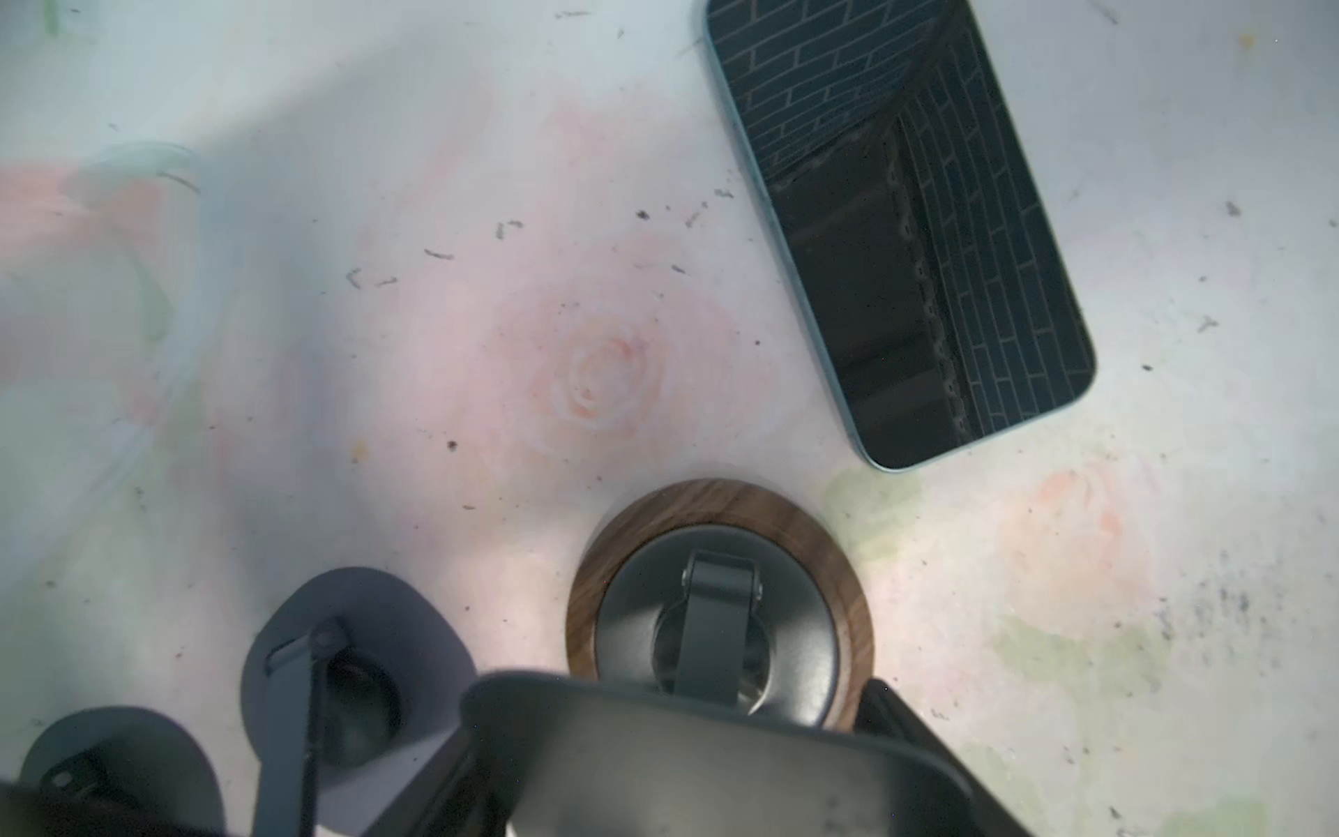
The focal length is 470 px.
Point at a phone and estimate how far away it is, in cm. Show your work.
Position in the image: (867, 109)
Endpoints: (781, 244), (1022, 155)
Apparent size = √((1022 - 781)² + (244 - 155)²) = 257 px
Physical size ≈ 7.2 cm
Distance = focal length · physical size / apparent size = 470 · 7.2 / 257 = 13.2 cm
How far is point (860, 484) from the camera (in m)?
0.149
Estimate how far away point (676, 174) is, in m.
0.152
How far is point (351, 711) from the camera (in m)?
0.155
